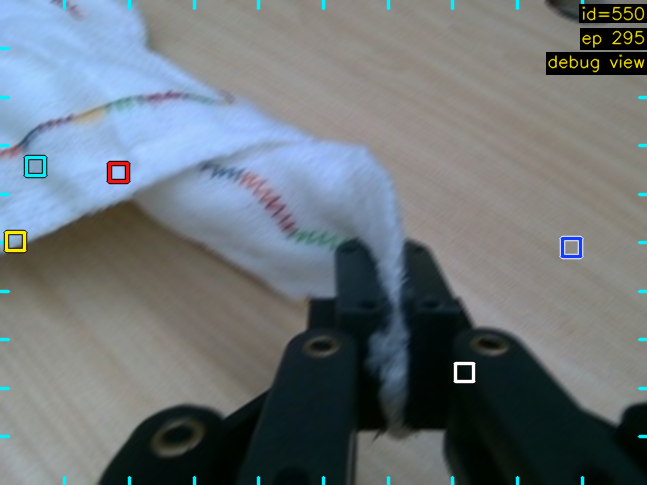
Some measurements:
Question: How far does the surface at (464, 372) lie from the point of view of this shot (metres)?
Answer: Depth: 0.06 metres.

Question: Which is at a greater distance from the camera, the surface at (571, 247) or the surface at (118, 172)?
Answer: The more distant is the surface at (571, 247).

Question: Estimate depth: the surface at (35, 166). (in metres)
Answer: It's roughly 0.13 metres from the lens.

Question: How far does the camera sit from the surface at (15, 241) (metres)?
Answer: About 0.12 metres.

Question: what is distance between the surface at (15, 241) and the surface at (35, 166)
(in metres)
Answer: Close to 0.02 metres.

